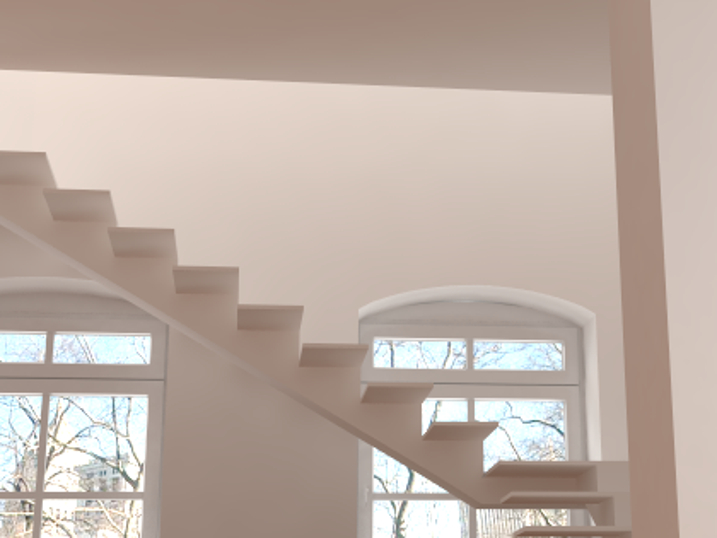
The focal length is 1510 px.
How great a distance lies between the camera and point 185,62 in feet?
22.8

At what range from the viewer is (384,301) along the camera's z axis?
8.29 meters

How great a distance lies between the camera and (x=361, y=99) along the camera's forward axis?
27.8 feet

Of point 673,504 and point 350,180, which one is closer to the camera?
point 673,504

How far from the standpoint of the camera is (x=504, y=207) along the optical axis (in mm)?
8376

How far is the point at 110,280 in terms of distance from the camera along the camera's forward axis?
7421 millimetres

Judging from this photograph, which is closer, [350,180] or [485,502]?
[485,502]

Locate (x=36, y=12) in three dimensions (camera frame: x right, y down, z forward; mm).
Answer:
(-1350, -1081, 6456)

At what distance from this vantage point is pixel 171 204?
8237 mm

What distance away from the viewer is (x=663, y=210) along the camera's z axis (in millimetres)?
4230

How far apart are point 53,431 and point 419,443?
348 cm

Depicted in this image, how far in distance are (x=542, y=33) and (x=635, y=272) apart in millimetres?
2317

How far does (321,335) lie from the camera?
8107 millimetres

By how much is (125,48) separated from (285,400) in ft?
7.08

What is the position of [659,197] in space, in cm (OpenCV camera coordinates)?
(86, -20, 425)

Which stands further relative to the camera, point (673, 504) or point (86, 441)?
point (86, 441)

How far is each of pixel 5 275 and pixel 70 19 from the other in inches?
78.5

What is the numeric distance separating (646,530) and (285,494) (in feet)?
12.4

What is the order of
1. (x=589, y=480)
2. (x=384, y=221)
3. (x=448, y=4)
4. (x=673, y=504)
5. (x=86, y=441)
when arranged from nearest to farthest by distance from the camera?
(x=673, y=504)
(x=448, y=4)
(x=589, y=480)
(x=384, y=221)
(x=86, y=441)

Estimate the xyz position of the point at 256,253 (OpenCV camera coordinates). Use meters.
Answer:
(-0.54, -0.08, 8.20)

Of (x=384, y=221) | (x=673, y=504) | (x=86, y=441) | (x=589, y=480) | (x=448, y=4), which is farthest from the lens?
(x=86, y=441)

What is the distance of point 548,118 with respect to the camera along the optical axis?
8.53m

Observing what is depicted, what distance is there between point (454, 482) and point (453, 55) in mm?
2041
